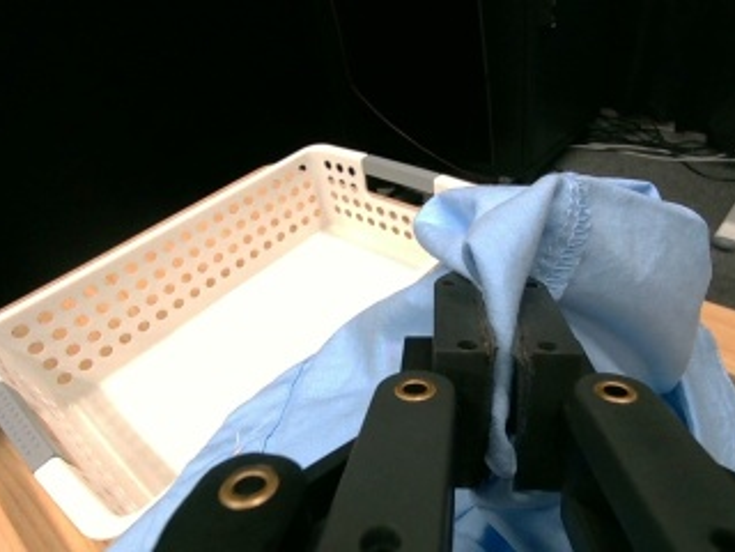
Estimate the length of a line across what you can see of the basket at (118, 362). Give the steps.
Physical size ≈ 29.8 cm
Edges: (22, 452), (368, 156)
Apparent size = √((368 − 22)² + (452 − 156)²) = 455 px
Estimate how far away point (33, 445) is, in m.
0.231
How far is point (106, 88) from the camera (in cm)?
107.2
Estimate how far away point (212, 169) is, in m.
1.319
